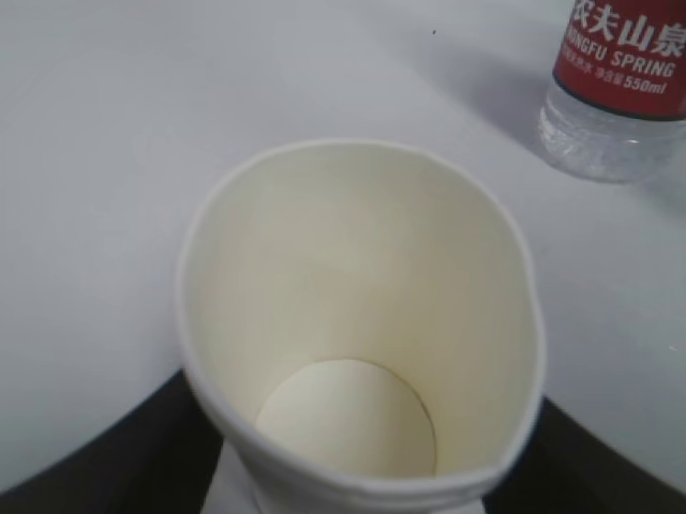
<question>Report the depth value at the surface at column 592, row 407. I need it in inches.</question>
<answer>6.6</answer>
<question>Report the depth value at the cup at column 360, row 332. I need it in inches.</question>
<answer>6.3</answer>
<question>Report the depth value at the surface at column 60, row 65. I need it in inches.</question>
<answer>12.2</answer>
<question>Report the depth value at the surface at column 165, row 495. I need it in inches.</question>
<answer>3.3</answer>
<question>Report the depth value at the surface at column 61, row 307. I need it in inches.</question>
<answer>7.4</answer>
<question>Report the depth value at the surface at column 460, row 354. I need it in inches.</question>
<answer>5.2</answer>
